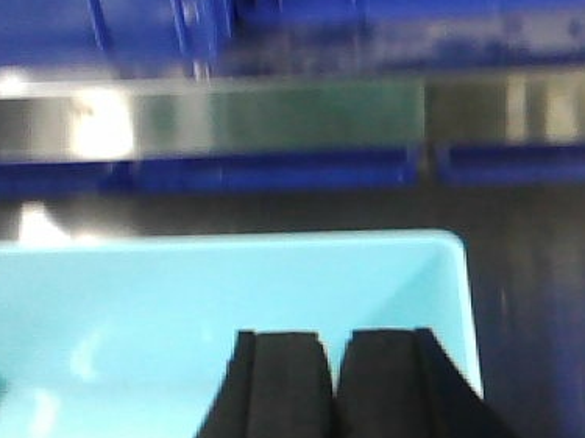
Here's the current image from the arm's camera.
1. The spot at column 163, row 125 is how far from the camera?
569 mm
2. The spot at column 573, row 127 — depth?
535 mm
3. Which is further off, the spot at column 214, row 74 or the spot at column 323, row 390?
The spot at column 214, row 74
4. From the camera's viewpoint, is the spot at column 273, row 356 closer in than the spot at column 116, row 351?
Yes
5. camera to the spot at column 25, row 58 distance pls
637 mm
